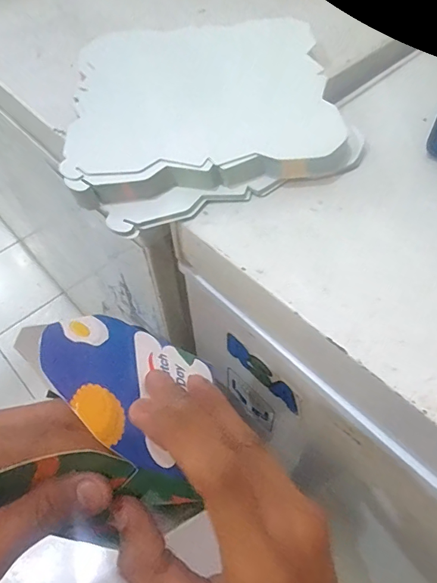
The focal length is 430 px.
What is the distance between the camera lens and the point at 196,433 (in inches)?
6.62

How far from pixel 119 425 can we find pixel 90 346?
0.047 m

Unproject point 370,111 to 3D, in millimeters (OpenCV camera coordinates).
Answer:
(157, -187, 443)

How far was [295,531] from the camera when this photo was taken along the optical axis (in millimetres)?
177

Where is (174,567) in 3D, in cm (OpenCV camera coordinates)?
(-1.9, 12.0, 18.5)

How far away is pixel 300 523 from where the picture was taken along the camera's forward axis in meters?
0.180

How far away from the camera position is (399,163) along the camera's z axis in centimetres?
38.9

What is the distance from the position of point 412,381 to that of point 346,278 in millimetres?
87

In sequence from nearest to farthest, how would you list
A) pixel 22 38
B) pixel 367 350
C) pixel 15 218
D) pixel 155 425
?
1. pixel 155 425
2. pixel 367 350
3. pixel 22 38
4. pixel 15 218

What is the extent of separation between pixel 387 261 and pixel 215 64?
28.7 centimetres

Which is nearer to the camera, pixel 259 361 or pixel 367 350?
pixel 367 350

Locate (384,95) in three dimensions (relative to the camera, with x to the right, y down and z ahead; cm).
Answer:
(17.8, -21.0, 45.8)

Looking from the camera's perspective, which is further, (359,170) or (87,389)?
(359,170)

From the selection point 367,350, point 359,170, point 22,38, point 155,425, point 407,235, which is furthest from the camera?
point 22,38

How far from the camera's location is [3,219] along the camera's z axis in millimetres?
1556

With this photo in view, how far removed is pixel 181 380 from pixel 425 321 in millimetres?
176

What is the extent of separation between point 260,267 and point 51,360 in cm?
18.4

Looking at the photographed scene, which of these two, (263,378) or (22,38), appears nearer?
(263,378)

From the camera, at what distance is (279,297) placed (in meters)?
0.312

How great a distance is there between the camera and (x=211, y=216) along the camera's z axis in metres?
0.363

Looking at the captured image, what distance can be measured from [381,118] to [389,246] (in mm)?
171

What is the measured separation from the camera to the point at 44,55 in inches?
21.26

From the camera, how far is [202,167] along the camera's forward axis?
1.178 feet
